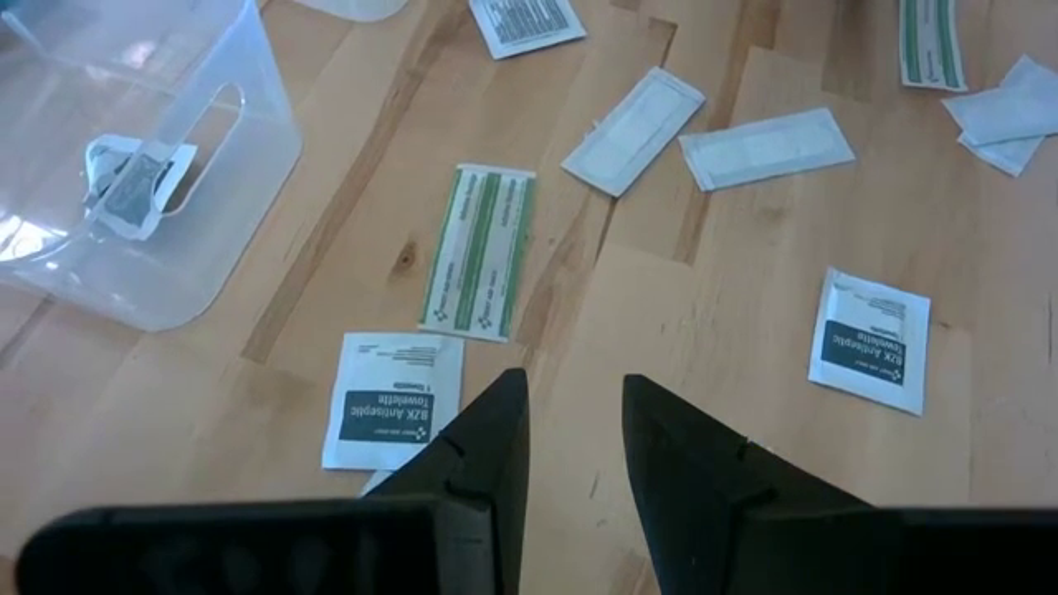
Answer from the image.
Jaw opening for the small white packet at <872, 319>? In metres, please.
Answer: Roughly 0.049m.
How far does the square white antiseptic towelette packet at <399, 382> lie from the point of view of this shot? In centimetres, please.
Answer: Roughly 22.4cm.
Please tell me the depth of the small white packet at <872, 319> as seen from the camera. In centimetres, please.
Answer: Roughly 24.3cm.
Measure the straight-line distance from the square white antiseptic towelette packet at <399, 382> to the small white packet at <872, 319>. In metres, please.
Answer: Roughly 0.214m.
